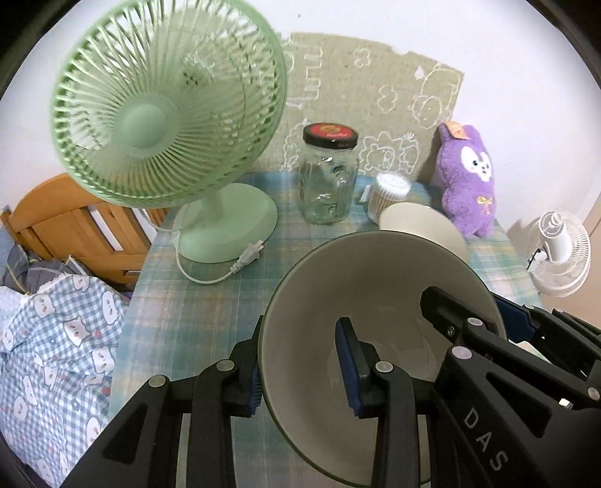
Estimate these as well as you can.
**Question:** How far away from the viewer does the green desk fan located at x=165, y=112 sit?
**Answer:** ~10.8 centimeters

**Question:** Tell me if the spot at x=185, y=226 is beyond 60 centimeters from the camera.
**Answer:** No

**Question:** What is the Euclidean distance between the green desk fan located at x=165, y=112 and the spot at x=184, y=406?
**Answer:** ~16.3 centimeters

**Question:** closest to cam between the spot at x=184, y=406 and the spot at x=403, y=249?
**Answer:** The spot at x=184, y=406

